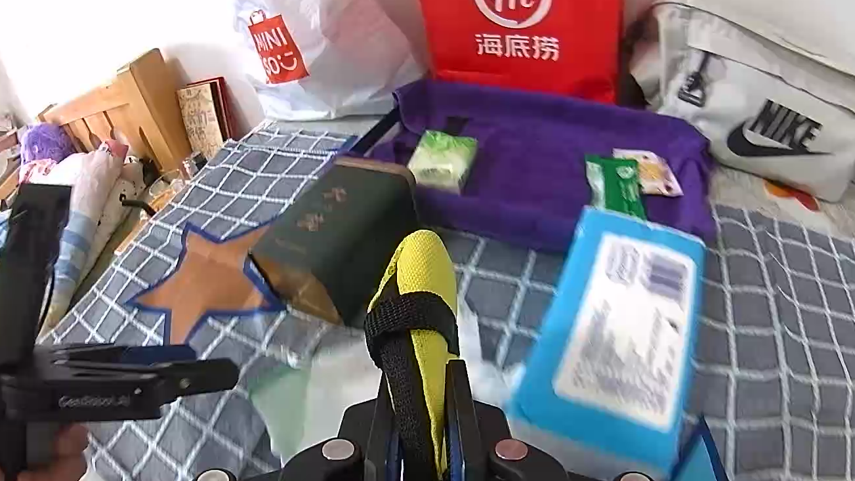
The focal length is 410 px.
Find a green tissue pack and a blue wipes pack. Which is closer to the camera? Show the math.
Green tissue pack: pixel (443, 157), depth ≈ 36.7 cm
Blue wipes pack: pixel (613, 334), depth ≈ 19.5 cm
Comparison: 19.5 < 36.7
Closer: blue wipes pack
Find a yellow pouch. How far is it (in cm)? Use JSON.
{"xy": [420, 294], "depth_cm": 11.2}
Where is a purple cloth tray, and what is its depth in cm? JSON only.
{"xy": [548, 130], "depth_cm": 42.4}
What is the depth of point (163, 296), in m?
0.348
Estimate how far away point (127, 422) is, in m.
0.256
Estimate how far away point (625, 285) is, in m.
0.213
